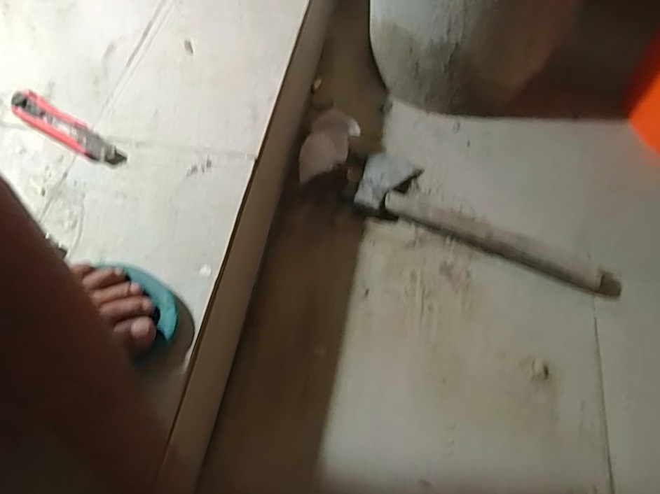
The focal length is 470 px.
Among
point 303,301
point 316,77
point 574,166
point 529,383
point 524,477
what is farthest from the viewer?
point 316,77

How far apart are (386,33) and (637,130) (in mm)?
383

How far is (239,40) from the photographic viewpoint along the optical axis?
610 mm

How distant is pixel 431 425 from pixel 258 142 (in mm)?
358

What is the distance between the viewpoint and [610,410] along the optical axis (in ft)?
1.664

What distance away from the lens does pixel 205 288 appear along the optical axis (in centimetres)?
44.1

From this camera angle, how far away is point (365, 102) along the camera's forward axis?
2.348ft

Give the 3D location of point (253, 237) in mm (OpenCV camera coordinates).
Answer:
(-92, -11, 572)

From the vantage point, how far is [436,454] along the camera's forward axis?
1.561 ft

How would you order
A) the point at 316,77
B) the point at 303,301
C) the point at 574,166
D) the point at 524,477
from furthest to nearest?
the point at 316,77, the point at 574,166, the point at 303,301, the point at 524,477

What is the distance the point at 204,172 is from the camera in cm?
50.9

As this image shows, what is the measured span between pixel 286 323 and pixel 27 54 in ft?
1.568

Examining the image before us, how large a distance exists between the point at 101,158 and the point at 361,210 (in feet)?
1.034

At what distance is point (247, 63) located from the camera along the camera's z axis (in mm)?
580

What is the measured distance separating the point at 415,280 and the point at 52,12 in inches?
24.20

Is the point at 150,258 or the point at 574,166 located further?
the point at 574,166

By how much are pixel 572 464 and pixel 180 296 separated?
0.415 metres

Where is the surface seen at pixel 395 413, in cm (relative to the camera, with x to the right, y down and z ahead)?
(6.9, 17.6, 50.0)

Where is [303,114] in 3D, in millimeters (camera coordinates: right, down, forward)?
(-39, -197, 699)

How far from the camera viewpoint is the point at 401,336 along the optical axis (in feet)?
1.789

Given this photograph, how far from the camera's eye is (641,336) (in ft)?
1.754

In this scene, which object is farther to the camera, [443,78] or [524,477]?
[443,78]

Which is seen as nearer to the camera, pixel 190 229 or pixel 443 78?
pixel 190 229
